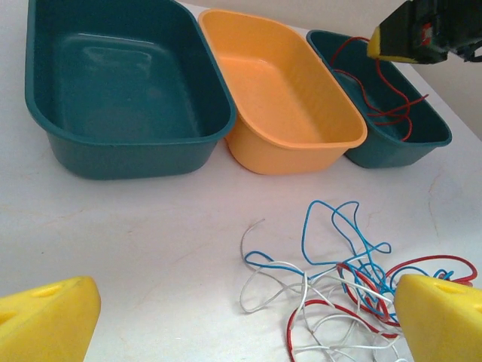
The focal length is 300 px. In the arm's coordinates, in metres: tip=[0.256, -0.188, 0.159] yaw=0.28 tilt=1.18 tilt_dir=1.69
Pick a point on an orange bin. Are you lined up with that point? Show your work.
Orange bin: at (298, 121)
Where the gripper would land, going straight down: below the image
Gap right in the image ≈ 0.130 m
Gap up in the image ≈ 0.292 m
Image right, in the arm's axes = (cos(yaw), sin(yaw)) = (cos(0.28), sin(0.28)) = (0.961, 0.276)
Image up, in the arm's axes = (-sin(yaw), cos(yaw)) = (-0.276, 0.961)
Move = gap right × image right + gap up × image up = 0.130 × (0.961, 0.276) + 0.292 × (-0.276, 0.961) = (0.044, 0.316) m
New position = tip + move = (0.256, -0.188) + (0.044, 0.316) = (0.300, 0.128) m
Distance to move = √(0.044² + 0.316²) = 0.319 m
Lined up (within 0.02 m)? 0.319 ≥ 0.02, so no
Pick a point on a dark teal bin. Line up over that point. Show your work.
Dark teal bin: at (128, 94)
Where the gripper would land, going straight down: below the image
Gap right in the image ≈ -0.087 m
Gap up in the image ≈ 0.252 m
Image right, in the arm's axes = (cos(yaw), sin(yaw)) = (cos(0.28), sin(0.28)) = (0.961, 0.276)
Image up, in the arm's axes = (-sin(yaw), cos(yaw)) = (-0.276, 0.961)
Move = gap right × image right + gap up × image up = -0.087 × (0.961, 0.276) + 0.252 × (-0.276, 0.961) = (-0.153, 0.218) m
New position = tip + move = (0.256, -0.188) + (-0.153, 0.218) = (0.103, 0.030) m
Distance to move = √((-0.153)² + 0.218²) = 0.266 m
Lined up before moving (within 0.02 m)? 0.266 ≥ 0.02, so no
